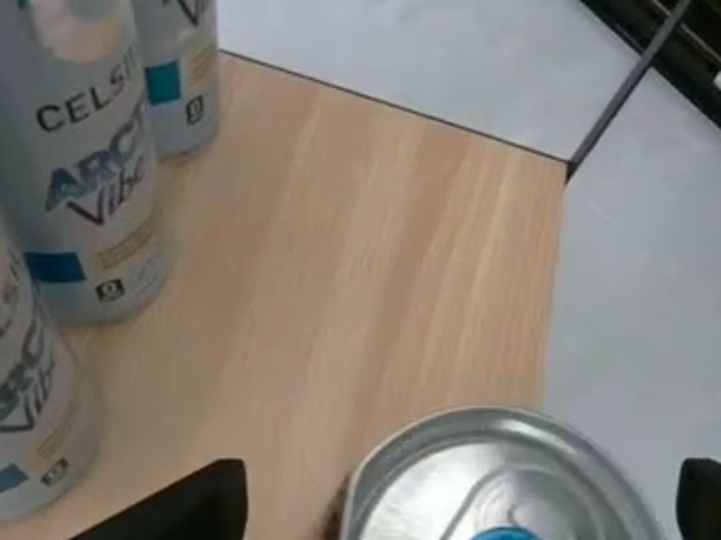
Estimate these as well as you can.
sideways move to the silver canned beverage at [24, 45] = 3 in to the left
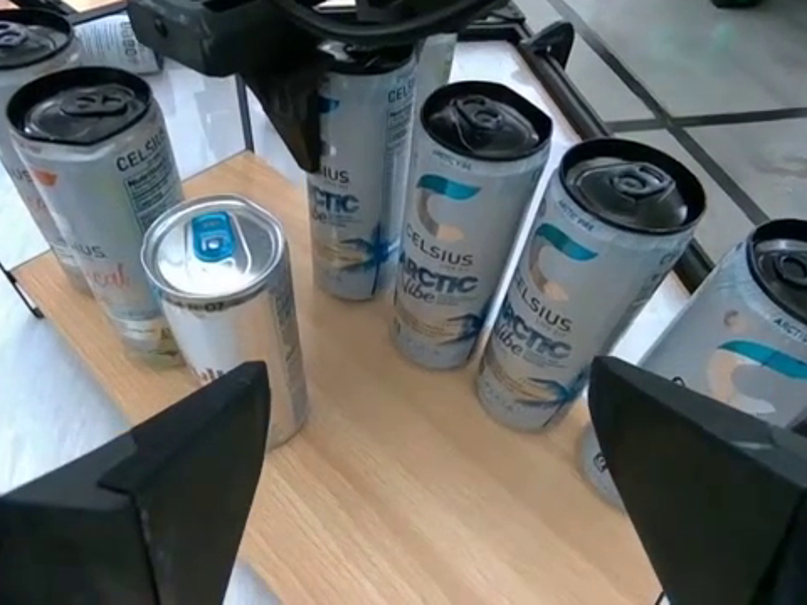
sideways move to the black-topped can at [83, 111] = 5 in to the left
